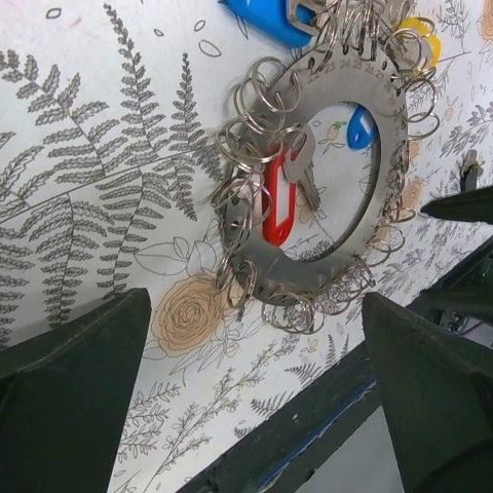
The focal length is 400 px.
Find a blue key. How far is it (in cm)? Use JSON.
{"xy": [361, 138], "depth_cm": 21.9}
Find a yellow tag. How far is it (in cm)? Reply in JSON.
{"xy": [413, 23], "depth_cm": 21.0}
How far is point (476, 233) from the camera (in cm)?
43.1
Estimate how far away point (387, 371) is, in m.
0.117
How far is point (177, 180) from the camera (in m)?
0.151
